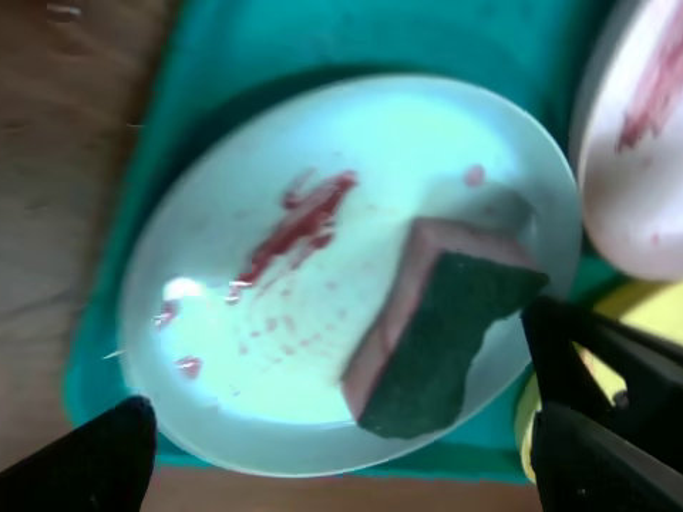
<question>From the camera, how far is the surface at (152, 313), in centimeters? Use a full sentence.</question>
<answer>The camera sees the surface at (152, 313) at a depth of 17.0 centimeters.</answer>
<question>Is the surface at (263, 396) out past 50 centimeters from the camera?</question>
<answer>Nope.</answer>
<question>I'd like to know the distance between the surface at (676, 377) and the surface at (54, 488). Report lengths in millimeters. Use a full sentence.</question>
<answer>Going straight from the surface at (676, 377) to the surface at (54, 488) covers 184 millimeters.</answer>
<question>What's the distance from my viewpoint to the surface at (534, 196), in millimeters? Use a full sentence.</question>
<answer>The surface at (534, 196) is at a depth of 192 millimeters.</answer>
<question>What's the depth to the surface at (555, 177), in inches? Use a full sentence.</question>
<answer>The surface at (555, 177) appears at a camera distance of 7.0 inches.</answer>
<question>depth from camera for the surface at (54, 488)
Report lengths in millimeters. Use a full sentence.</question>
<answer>Relative to the camera, the surface at (54, 488) sits at a depth of 63 millimeters.</answer>
